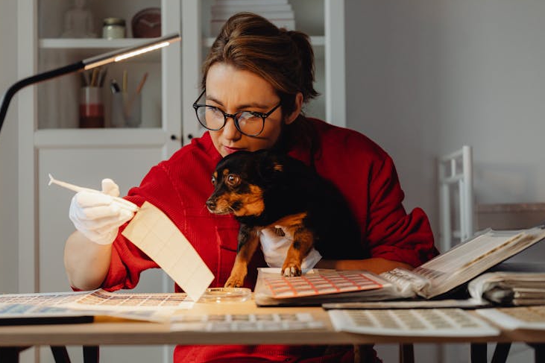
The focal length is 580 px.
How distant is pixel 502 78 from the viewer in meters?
2.54

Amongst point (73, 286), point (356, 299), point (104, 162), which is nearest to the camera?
point (356, 299)

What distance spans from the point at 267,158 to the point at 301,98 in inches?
11.4

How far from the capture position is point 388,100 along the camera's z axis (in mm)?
2512

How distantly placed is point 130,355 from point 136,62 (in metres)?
1.12

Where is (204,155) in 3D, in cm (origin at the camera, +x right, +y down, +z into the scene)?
(-17, -7, 146)

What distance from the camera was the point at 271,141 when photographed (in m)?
1.35

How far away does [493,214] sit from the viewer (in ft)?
7.53

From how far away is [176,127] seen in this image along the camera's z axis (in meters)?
2.14

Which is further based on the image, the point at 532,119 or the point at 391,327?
the point at 532,119

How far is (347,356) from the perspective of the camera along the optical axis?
1168 mm

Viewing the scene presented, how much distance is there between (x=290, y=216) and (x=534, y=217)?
60.7 inches

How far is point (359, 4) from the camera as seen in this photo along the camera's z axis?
2.51 metres

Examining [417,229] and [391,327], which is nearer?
[391,327]

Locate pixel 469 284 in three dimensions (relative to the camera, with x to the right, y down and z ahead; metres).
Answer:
(0.28, 0.15, 0.83)

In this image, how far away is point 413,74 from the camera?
252 cm

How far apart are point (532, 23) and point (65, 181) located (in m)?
2.06

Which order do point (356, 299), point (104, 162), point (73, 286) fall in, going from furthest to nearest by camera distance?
point (104, 162), point (73, 286), point (356, 299)

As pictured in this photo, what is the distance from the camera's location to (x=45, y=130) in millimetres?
2161

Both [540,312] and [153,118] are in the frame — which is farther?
[153,118]

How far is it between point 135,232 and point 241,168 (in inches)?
13.0

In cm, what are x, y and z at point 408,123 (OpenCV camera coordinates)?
(59, -25, 251)

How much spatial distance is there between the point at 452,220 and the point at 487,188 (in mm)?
203
